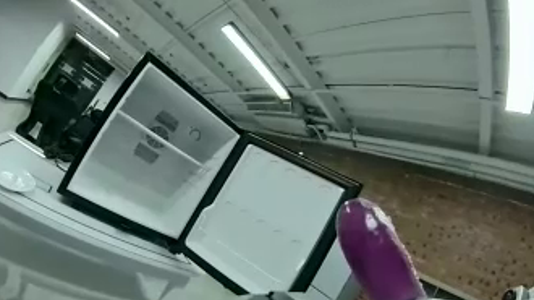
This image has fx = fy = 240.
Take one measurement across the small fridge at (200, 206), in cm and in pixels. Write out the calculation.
Actual size ≈ 46.2 cm
Edges: (174, 250), (246, 132)
Size in pixels = √((246 − 174)² + (250 − 132)²) = 138 px
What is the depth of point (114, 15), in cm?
377.1
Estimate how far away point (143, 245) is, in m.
0.687
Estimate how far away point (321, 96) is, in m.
3.108
